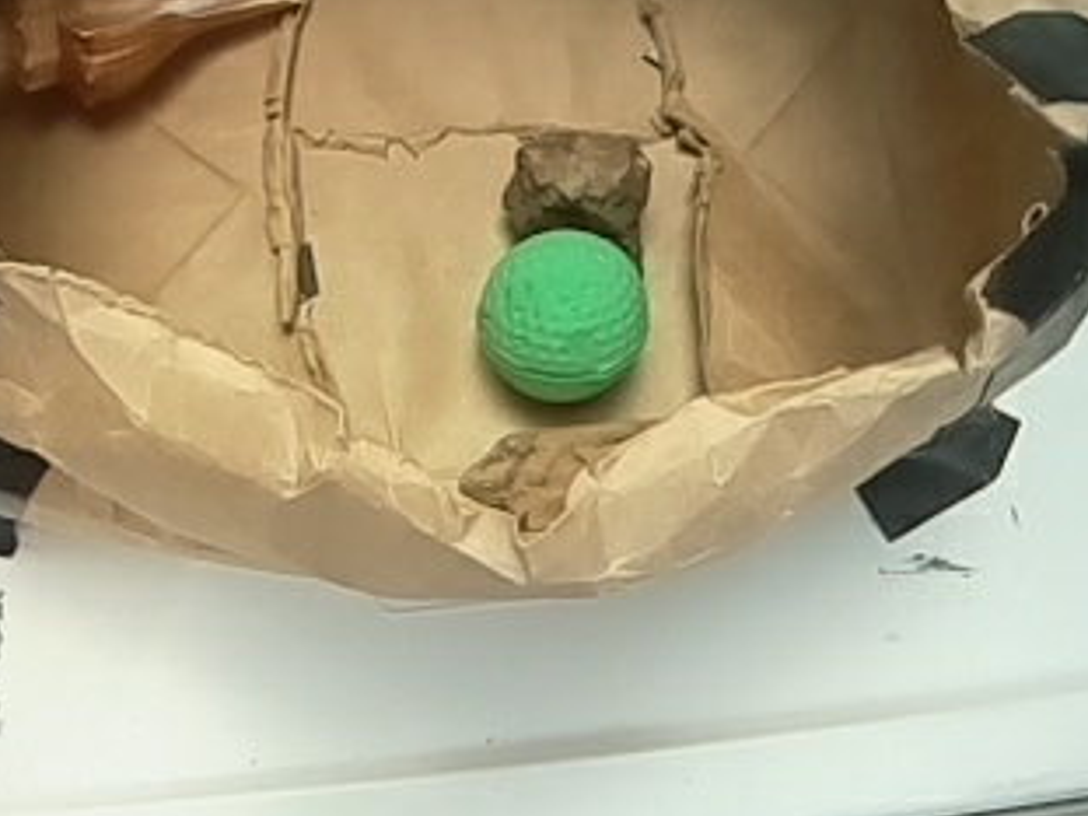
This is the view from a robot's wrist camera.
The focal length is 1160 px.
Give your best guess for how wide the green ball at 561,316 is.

4.1 cm

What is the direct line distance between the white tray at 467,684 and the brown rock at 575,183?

12.7 cm

